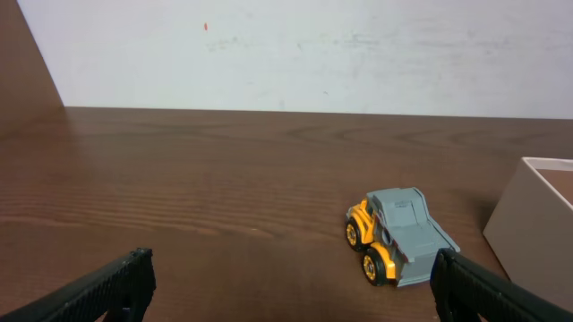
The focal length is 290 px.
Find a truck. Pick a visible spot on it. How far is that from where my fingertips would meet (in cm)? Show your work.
Where the fingertips would meet: pixel (285, 264), depth ≈ 9.5 cm
Truck: pixel (398, 236), depth ≈ 24.3 cm
Forward = object depth - fingertip depth = 24.3 - 9.5 = 14.8 cm
Right of the fingertips ≈ 9.3 cm
Down from the fingertips ≈ 2.9 cm
Straight-line distance = √(forward² + right² + down²) = √(14.8² + 9.3² + 2.9²) = 17.7 cm
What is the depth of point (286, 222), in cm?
34.6
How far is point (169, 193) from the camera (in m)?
0.393
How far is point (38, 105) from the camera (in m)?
0.604
